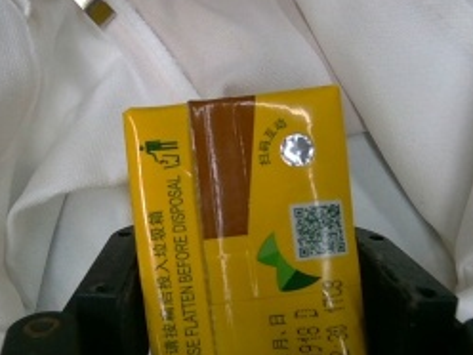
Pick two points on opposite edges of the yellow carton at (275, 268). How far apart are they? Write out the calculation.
True size ~ 3.8 cm
Edge pixels: (143, 284), (355, 260)
Size in the image = sqrt((355 - 143)**2 + (284 - 260)**2) = 213 px
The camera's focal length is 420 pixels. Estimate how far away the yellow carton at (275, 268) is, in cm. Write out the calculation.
Depth = focal length * true size / size in the image = 420 * 3.8 / 213 = 7.5 cm
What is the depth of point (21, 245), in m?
0.15
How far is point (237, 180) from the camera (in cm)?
7.2
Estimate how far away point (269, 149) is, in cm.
7.2
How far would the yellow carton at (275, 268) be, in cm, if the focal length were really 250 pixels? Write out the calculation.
Depth = focal length * true size / size in the image = 250 * 3.8 / 213 = 4.5 cm
